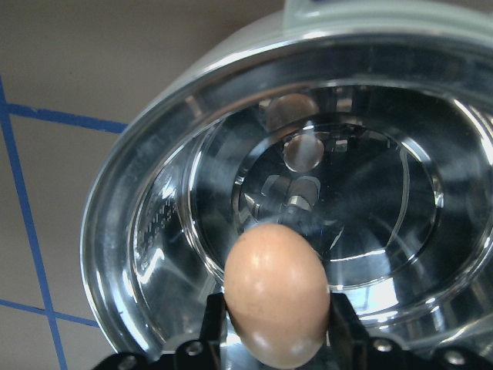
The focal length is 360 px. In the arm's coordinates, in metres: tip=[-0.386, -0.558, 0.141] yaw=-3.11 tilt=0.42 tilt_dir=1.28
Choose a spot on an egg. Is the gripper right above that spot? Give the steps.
Egg: at (276, 285)
Spot straight below the gripper: (276, 314)
Gap right in the picture: about 0.000 m
Gap up in the picture: about 0.027 m
Picture right, in the arm's axes = (cos(yaw), sin(yaw)) = (cos(-3.11), sin(-3.11)) = (-1.000, -0.032)
Picture up, in the arm's axes = (-sin(yaw), cos(yaw)) = (0.032, -1.000)
Move = gap right * picture right + gap up * picture up = 0.000 * (-1.000, -0.032) + 0.027 * (0.032, -1.000) = (0.001, -0.027) m
Goal = tip + move = (-0.386, -0.558) + (0.001, -0.027) = (-0.385, -0.585) m
Length of the move = sqrt(0.001^2 + (-0.027)^2) = 0.027 m
Lined up (within 0.02 m)? 0.027 >= 0.02, so no
